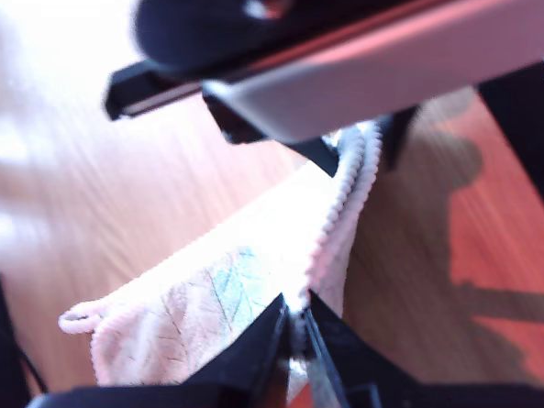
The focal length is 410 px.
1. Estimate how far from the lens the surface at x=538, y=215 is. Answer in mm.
Approximately 187 mm.
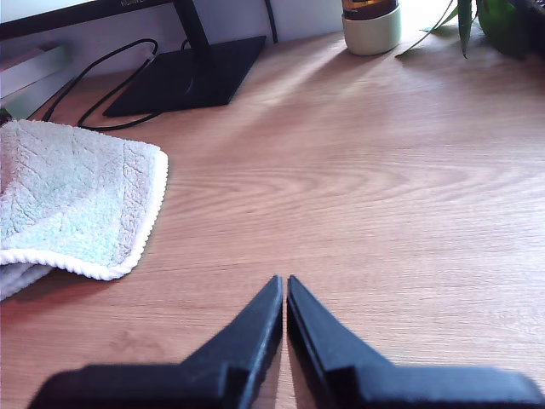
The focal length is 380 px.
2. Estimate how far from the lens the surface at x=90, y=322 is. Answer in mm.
Approximately 246 mm.
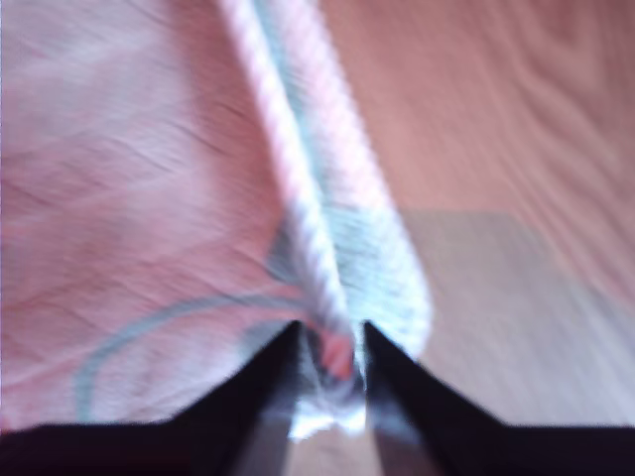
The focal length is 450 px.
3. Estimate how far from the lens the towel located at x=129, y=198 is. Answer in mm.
Approximately 143 mm.
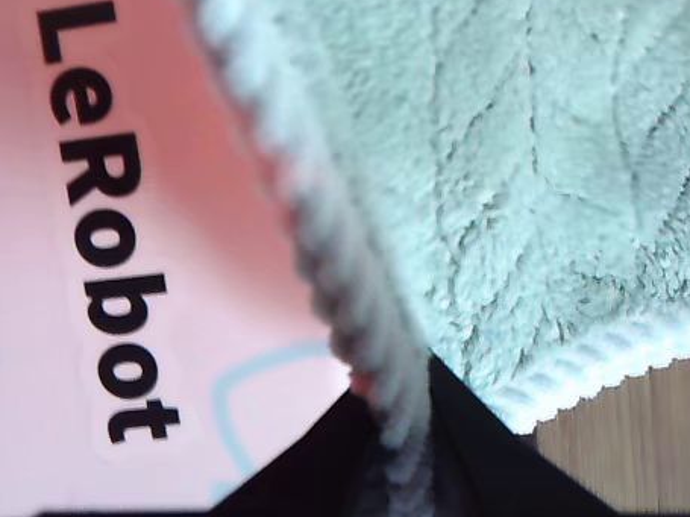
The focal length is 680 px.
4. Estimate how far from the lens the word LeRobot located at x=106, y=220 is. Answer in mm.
Approximately 173 mm.
